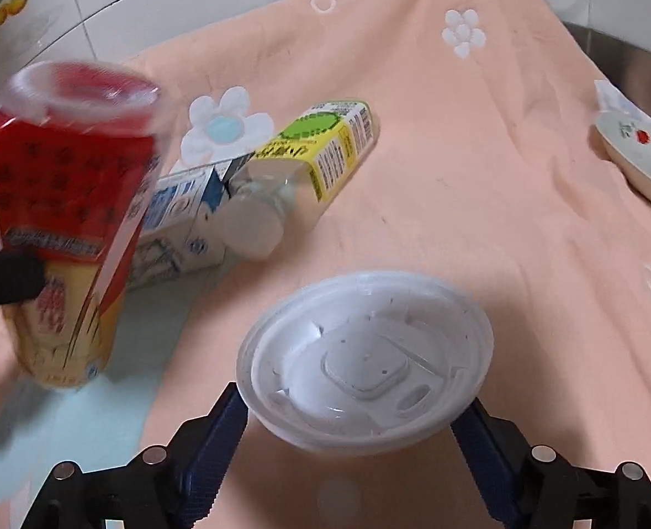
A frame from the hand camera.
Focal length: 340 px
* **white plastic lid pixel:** (x=364, y=361)
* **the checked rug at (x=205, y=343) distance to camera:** Not in the image.
